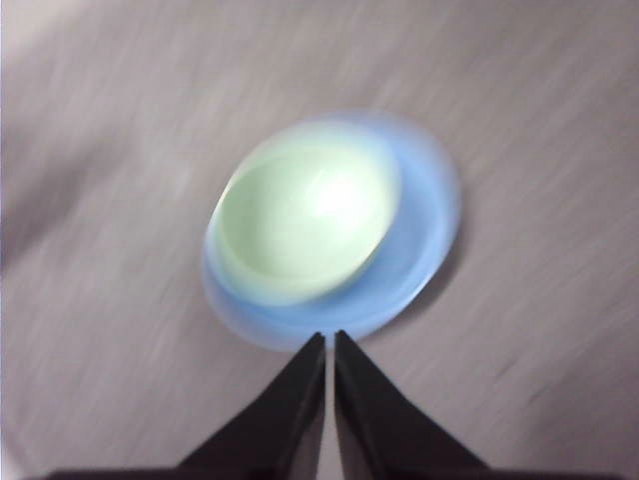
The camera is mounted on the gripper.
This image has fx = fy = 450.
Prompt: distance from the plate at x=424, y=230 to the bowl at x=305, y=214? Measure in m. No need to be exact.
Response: Approximately 0.10 m.

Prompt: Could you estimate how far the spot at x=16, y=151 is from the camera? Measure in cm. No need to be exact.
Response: Approximately 52 cm.

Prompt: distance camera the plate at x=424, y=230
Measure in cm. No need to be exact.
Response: Approximately 36 cm.

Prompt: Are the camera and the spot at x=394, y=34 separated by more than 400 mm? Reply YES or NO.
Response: YES.

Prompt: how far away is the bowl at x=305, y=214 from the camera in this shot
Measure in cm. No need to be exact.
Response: Approximately 39 cm.

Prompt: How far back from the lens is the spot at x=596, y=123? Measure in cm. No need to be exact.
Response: Approximately 39 cm.

